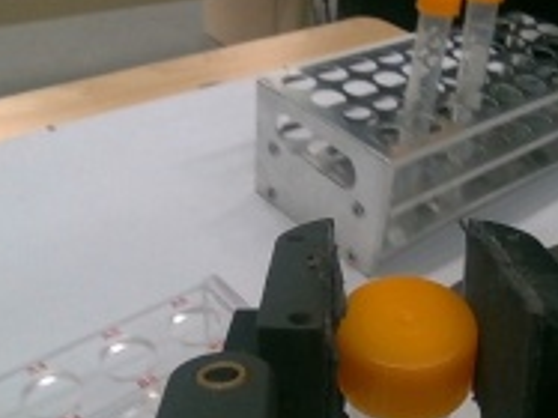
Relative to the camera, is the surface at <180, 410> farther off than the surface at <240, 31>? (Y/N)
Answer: N.
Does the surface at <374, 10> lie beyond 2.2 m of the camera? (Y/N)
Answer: N.
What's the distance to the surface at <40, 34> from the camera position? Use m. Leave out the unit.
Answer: 2.37
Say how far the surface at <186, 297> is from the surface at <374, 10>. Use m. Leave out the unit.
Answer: 1.42
